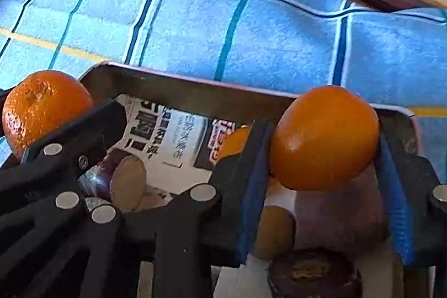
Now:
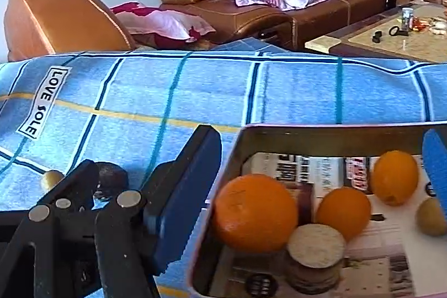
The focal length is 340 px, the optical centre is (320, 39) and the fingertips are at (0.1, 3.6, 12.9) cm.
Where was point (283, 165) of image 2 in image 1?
[143, 114]
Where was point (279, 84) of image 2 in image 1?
[169, 15]
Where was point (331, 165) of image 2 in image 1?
[194, 126]
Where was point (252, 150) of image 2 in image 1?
[113, 90]
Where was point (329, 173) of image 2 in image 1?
[188, 134]
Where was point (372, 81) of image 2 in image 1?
[276, 23]
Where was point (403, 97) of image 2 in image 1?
[309, 51]
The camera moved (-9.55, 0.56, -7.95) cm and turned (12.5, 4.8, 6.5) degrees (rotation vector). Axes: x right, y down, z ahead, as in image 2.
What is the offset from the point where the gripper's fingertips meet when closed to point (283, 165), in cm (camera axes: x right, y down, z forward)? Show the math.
Same point in image 1: (143, 114)
Lens distortion: too large to triangulate
Depth ~ 25.1 cm
Right of the camera ~ -2.9 cm
Down from the camera ~ 9.8 cm
From the fingertips = (right, down, depth) - fingertips = (-2.9, 9.8, 25.1) - (0.1, 3.6, 12.9) = (-3.0, 6.2, 12.2) cm
Would the fingertips close on that exact spot? no
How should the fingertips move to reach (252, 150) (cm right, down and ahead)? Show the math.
Same point in image 1: (113, 90)
Lens distortion: too large to triangulate
Depth ~ 25.2 cm
Right of the camera ~ -5.3 cm
Down from the camera ~ 8.6 cm
From the fingertips = (right, down, depth) - fingertips = (-5.3, 8.6, 25.2) - (0.1, 3.6, 12.9) = (-5.4, 5.0, 12.3) cm
Would the fingertips close on that exact spot? no
